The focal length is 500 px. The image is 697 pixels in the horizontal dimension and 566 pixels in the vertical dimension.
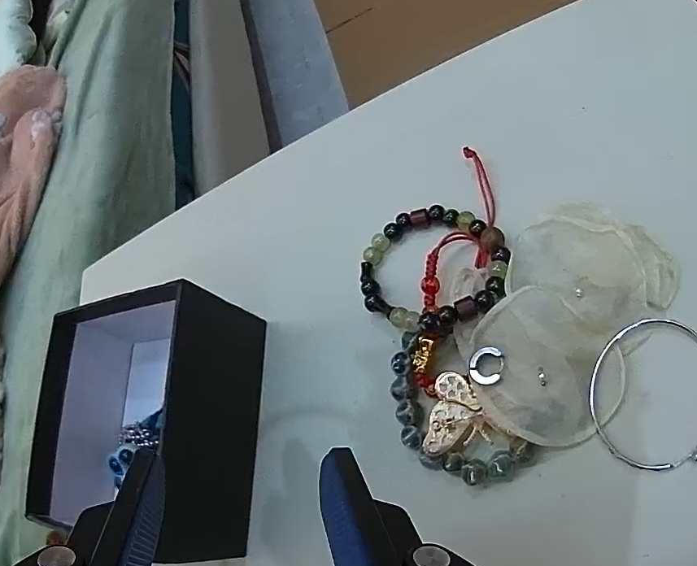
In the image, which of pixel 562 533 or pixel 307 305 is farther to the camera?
pixel 307 305

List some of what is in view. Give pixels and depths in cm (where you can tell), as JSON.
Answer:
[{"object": "dark bead bracelet", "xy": [382, 274]}, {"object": "box", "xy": [219, 412], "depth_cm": 19.5}]

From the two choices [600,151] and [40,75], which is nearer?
[600,151]

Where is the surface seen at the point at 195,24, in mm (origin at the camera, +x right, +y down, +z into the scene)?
(-245, -467, 779)

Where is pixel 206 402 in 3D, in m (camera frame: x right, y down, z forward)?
(-0.055, 0.047, 0.189)

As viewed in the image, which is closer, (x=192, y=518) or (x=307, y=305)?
(x=192, y=518)

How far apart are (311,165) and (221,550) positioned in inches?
7.51

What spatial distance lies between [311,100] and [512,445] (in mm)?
903

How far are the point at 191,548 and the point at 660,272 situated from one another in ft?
0.666

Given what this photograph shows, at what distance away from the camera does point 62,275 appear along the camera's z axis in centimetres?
36.8

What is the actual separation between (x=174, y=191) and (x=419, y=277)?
1.224 feet

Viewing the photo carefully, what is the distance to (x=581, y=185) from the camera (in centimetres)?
18.3

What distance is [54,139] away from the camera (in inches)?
18.84

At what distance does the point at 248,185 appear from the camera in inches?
10.96

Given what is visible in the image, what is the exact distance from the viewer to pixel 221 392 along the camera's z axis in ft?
0.647

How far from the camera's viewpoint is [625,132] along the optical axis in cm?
17.9

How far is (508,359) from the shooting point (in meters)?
0.169

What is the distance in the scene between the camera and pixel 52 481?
20.5 centimetres
